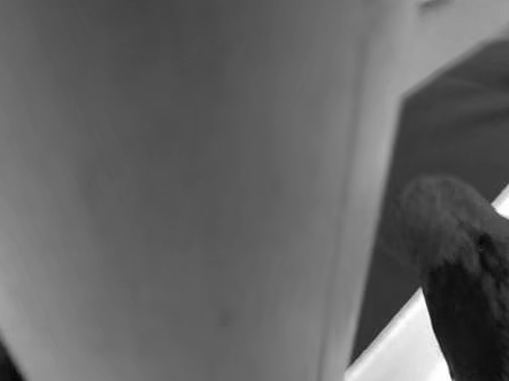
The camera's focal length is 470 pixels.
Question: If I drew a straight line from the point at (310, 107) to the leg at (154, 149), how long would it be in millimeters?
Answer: approximately 18 millimetres

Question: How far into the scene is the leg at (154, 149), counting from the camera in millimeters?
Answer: approximately 48 millimetres

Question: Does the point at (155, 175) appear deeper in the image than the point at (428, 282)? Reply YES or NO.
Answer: NO

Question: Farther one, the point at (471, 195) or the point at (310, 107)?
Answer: the point at (471, 195)

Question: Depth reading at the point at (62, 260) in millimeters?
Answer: approximately 55 millimetres

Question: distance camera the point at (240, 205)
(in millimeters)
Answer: approximately 52 millimetres

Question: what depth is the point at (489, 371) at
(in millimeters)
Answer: approximately 67 millimetres

